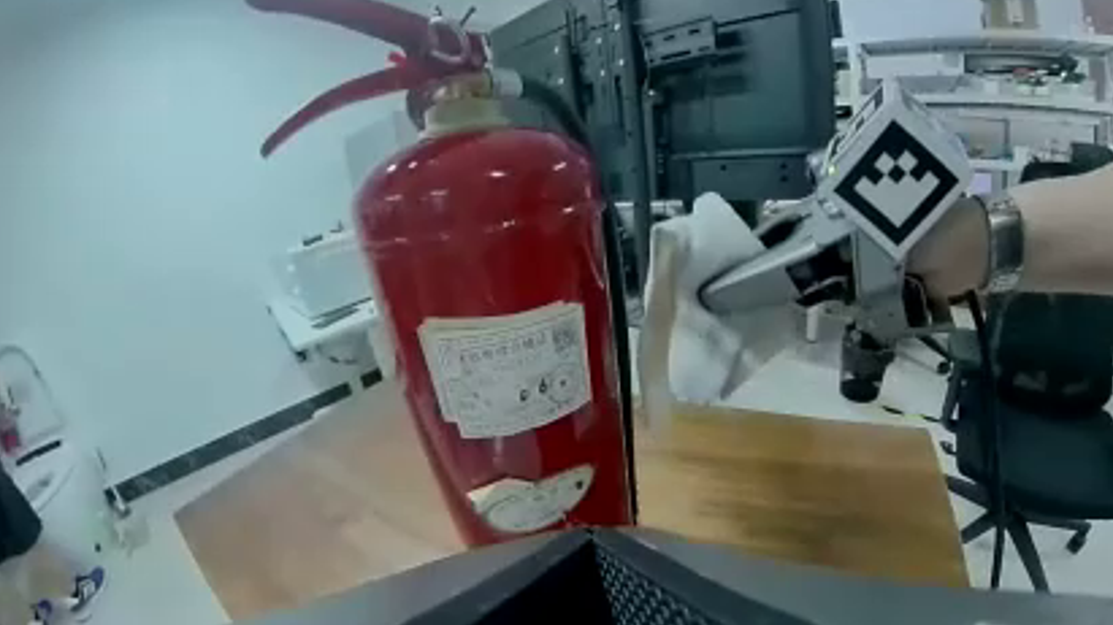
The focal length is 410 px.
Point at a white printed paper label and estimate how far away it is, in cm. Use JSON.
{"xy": [513, 372], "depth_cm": 17.4}
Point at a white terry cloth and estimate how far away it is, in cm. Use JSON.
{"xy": [694, 358], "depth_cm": 31.3}
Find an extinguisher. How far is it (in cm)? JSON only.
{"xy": [488, 228], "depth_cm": 15.5}
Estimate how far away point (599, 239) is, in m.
0.20
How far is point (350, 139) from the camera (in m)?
1.89
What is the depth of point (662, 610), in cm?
7.2
